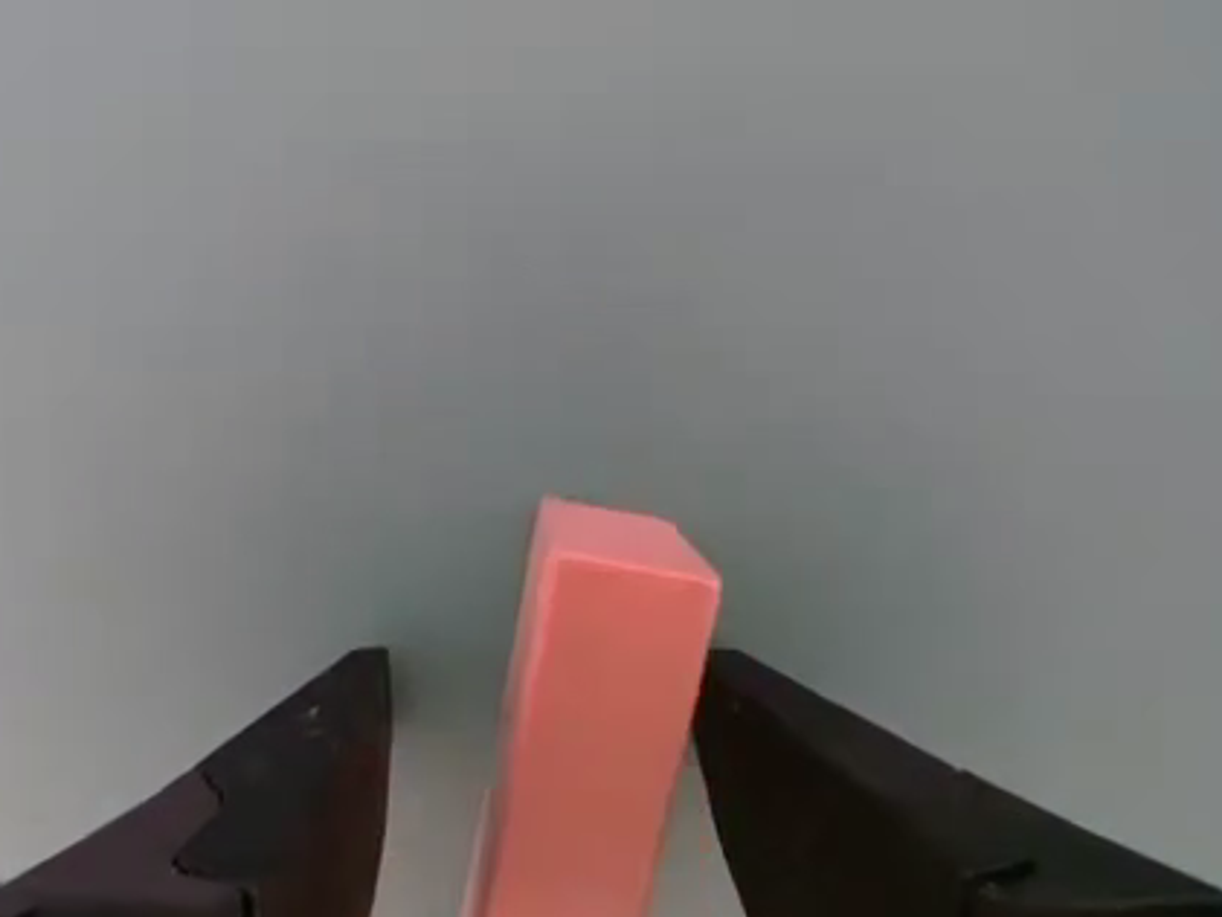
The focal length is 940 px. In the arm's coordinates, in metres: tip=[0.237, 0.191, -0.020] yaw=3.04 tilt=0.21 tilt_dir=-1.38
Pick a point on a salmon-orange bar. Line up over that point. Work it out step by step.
Salmon-orange bar: at (587, 761)
Going straight down, the gripper lands at: (561, 695)
Error right in the image ≈ 0.002 m
Error up in the image ≈ 0.002 m
Image right, in the arm's axes = (cos(yaw), sin(yaw)) = (cos(3.04), sin(3.04)) = (-0.995, 0.101)
Image up, in the arm's axes = (-sin(yaw), cos(yaw)) = (-0.101, -0.995)
Move = error right × image right + error up × image up = 0.002 × (-0.995, 0.101) + 0.002 × (-0.101, -0.995) = (-0.002, -0.002) m
Goal = tip + move = (0.237, 0.191) + (-0.002, -0.002) = (0.235, 0.189) m
Distance to move = √((-0.002)² + (-0.002)²) = 0.003 m
Already lined up (within 0.02 m)? 0.003 < 0.02, so yes
